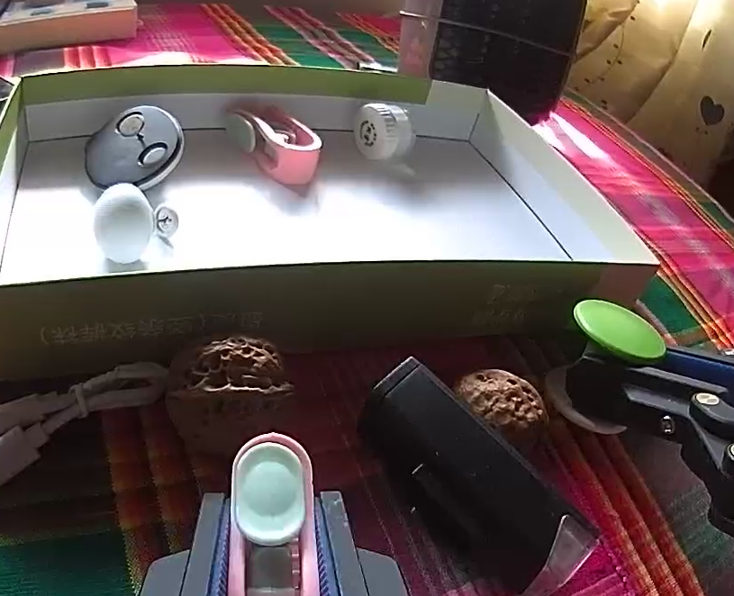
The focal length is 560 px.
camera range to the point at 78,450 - 12.2 cm.
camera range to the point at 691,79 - 76.3 cm.
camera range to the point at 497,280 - 17.0 cm.
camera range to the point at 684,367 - 15.6 cm.
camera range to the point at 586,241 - 23.9 cm.
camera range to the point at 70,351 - 12.9 cm.
